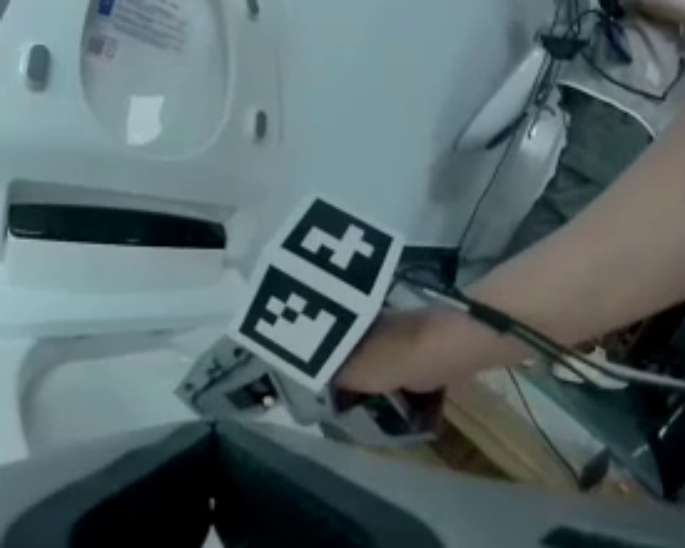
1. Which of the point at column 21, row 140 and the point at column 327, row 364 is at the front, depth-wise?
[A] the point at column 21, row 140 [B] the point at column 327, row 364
B
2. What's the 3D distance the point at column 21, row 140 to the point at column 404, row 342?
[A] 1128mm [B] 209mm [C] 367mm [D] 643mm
C
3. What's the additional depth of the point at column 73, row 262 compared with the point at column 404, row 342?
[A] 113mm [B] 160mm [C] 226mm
A
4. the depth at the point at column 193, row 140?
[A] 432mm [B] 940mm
A
